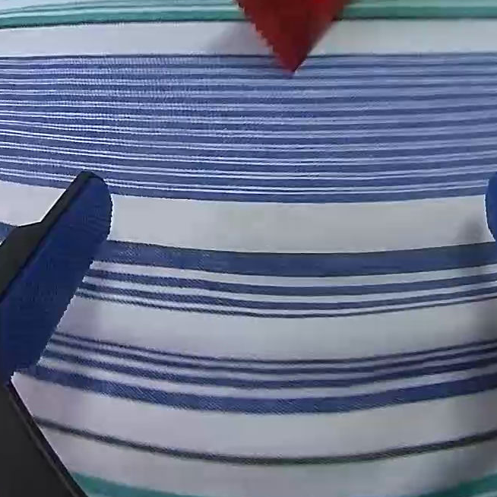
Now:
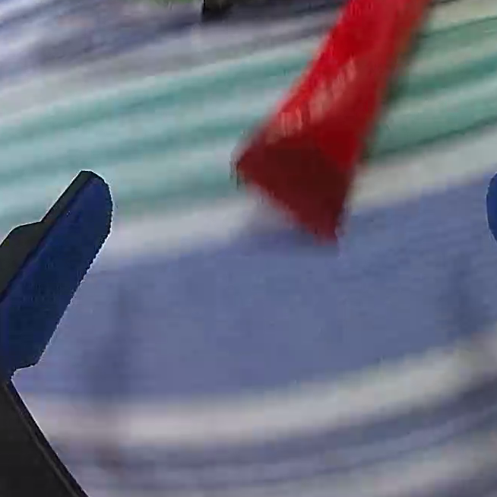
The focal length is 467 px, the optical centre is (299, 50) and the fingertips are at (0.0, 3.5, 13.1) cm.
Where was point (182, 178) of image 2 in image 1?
[173, 5]
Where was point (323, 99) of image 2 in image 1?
out of view
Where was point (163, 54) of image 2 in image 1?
out of view
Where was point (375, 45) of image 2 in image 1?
out of view
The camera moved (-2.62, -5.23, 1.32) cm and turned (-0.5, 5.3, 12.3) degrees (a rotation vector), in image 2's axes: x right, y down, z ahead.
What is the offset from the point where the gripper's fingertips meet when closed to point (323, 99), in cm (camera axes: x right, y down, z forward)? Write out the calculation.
Same point in image 1: out of view, so can't triangulate
Depth by eye ≈ 14.0 cm
Right of the camera = (x - centre x) × depth / focal length = (323 - 299) × 14.0 / 467 = 0.7 cm
Down from the camera = (y - centre y) × depth / focal length = (99 - 50) × 14.0 / 467 = 1.5 cm
From the fingertips = (right, down, depth) - fingertips = (0.7, 1.5, 14.0) - (0.0, 3.5, 13.1) = (0.7, -2.0, 0.9) cm
Between the fingers? maybe
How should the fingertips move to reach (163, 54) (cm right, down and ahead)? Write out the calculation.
Same point in image 1: out of view, so can't triangulate
Depth by eye ≈ 19.0 cm
Right of the camera ≈ -5.7 cm
Down from the camera ≈ 0.1 cm
From the fingertips = (right, down, depth) - fingertips = (-5.7, 0.1, 19.0) - (0.0, 3.5, 13.1) = (-5.7, -3.4, 5.9) cm
Between the fingers? no
